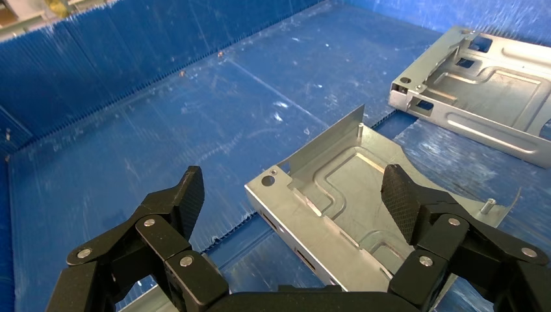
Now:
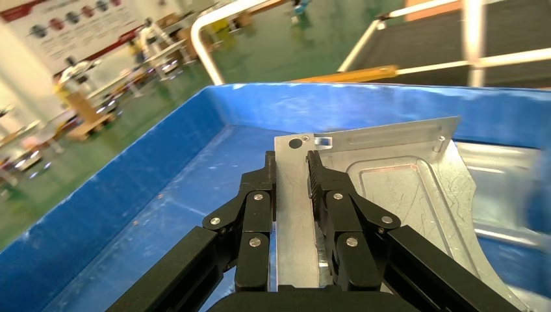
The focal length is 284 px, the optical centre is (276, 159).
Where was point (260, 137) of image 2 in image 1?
[371, 22]
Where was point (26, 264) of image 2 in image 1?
[46, 67]
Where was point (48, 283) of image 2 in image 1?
[69, 102]
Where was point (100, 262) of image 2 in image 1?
[130, 103]
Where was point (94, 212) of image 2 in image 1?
[137, 38]
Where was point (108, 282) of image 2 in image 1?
[131, 126]
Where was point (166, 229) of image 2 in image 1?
[216, 91]
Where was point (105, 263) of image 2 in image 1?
[135, 106]
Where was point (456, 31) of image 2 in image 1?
out of view
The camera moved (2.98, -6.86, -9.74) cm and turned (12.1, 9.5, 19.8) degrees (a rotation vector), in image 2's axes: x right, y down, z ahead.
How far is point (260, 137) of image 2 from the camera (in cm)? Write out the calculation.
In image 1: (371, 22)
Lens distortion: small
Corrected for the turn = (371, 22) rotated by (-12.1, -9.5, -19.8) degrees = (280, 78)
Parallax in y = 78 - 137 = -59 px
Pixels from centre = 78 - 159 = -81 px
Depth = (focal length * move down - pixels from centre * move ahead) / parallax = (284 * (-6.86) - (-81) * (-9.74)) / (-59) = (-1948.24 - 788.94) / (-59) = -2737.18 / (-59) = 46.4 cm
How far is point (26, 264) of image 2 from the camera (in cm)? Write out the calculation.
In image 1: (46, 67)
Lens distortion: small
Corrected for the turn = (46, 67) rotated by (-12.1, -9.5, -19.8) degrees = (-50, 222)
Parallax in x = -50 - 26 = -76 px
Pixels from centre = -50 - 276 = -326 px
Depth = (focal length * move right - pixels from centre * move ahead) / parallax = (284 * 2.98 - (-326) * (-9.74)) / (-76) = (846.32 - 3175.24) / (-76) = -2328.92 / (-76) = 30.6 cm
